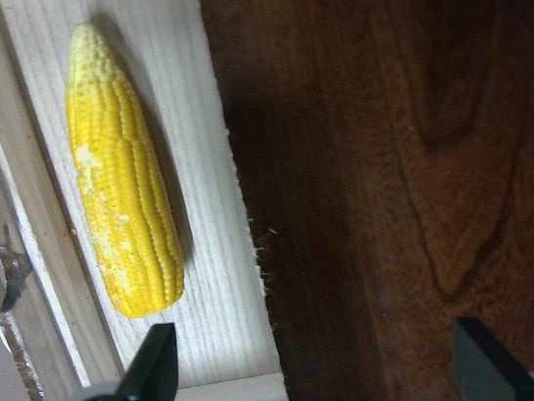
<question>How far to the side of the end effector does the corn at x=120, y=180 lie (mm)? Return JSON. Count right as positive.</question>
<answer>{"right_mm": -104}</answer>
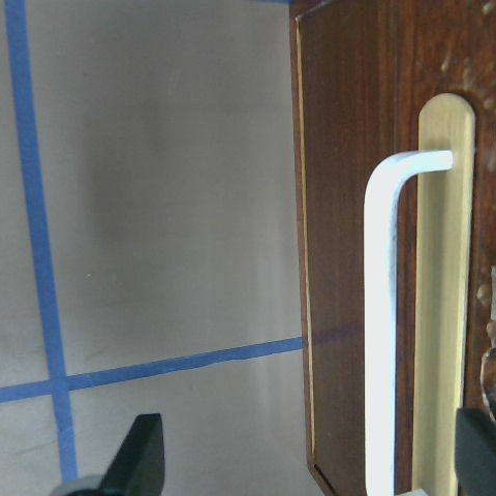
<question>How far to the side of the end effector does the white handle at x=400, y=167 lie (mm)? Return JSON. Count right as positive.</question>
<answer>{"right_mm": 36}</answer>
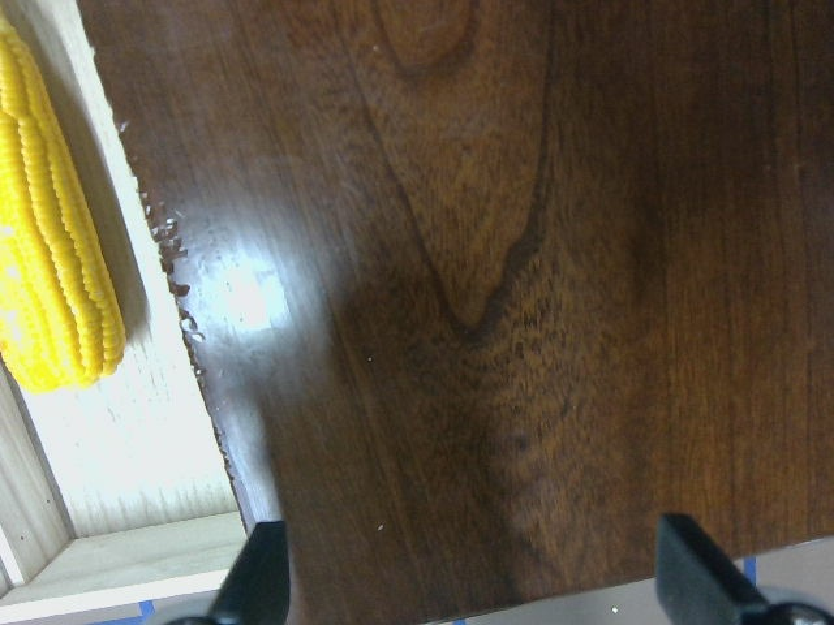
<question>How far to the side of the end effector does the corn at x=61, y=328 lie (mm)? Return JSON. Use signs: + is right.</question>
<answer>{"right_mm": -165}</answer>
